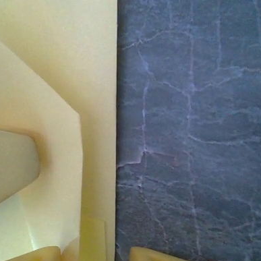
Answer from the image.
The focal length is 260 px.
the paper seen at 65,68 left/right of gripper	left
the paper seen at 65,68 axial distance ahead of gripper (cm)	3
